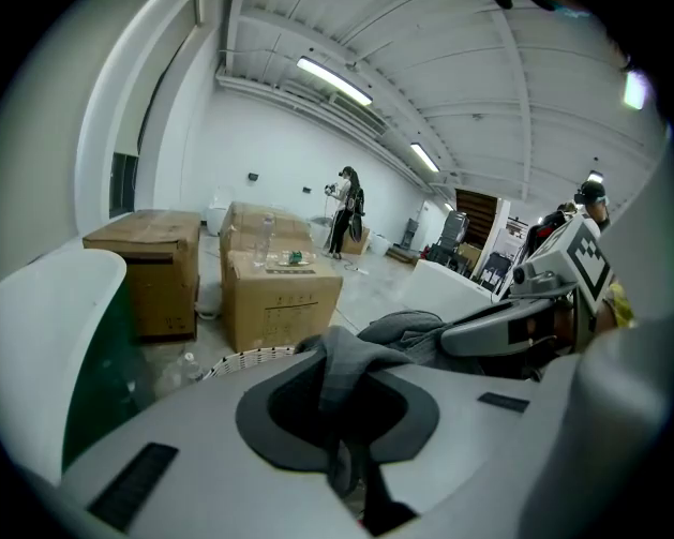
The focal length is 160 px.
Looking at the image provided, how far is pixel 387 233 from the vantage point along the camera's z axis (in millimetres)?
4886

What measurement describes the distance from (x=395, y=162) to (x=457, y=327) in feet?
14.757

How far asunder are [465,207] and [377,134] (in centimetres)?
338.6

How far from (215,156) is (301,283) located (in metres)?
2.862

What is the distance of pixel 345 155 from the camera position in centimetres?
312.9

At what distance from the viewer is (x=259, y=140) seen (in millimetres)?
2190

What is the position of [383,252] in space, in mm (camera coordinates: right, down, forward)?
(1303, -487, 4483)

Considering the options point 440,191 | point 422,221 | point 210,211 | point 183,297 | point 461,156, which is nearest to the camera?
point 183,297

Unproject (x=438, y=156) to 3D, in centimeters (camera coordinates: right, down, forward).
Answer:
(227.9, -250.5, 286.2)

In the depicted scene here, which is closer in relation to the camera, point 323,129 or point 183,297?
point 183,297

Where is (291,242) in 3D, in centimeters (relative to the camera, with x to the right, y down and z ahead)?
(-28.3, -17.0, 99.0)

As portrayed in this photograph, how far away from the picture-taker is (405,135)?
2.654 metres

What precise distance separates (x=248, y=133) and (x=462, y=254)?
5.205 metres

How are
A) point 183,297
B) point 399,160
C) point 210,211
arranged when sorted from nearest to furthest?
point 183,297 → point 210,211 → point 399,160

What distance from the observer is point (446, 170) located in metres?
3.192

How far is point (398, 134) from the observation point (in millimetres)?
2573

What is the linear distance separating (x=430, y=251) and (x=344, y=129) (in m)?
3.551

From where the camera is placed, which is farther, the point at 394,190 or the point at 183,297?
the point at 394,190

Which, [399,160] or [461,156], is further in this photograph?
[399,160]

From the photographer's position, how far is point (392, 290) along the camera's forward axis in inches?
87.00

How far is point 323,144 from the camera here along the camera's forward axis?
2.776m

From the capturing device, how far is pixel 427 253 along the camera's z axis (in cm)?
471.7

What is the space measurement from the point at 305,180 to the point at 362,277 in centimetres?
221.7
